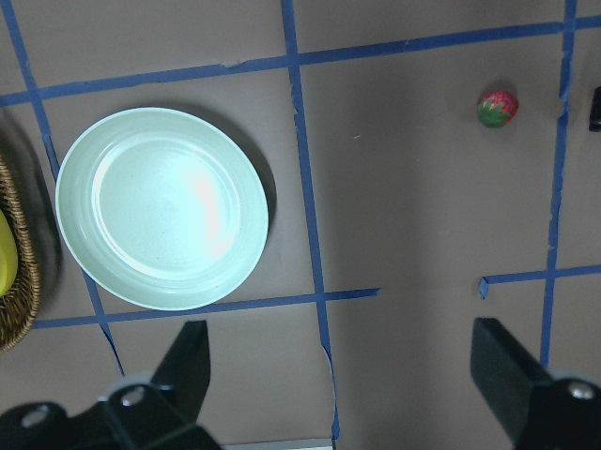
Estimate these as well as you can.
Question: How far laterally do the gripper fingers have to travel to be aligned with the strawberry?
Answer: right: 144mm

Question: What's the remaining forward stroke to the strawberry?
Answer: 238mm

